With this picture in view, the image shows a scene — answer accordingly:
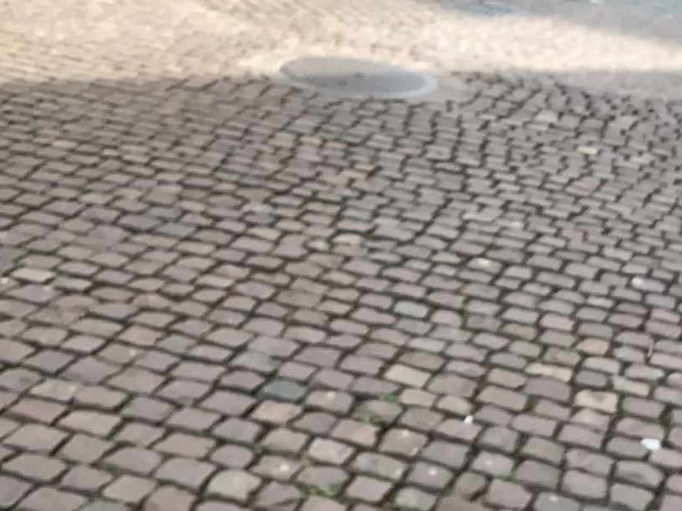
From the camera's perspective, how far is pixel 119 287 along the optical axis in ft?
12.0

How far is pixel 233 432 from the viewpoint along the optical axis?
2.94 metres

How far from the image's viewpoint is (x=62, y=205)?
4280mm

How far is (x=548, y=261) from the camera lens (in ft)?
13.7

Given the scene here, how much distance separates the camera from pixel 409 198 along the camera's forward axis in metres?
4.66

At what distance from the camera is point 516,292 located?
389 cm

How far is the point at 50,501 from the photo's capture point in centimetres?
262

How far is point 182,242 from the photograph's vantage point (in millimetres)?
4045

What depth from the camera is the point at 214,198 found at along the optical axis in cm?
447
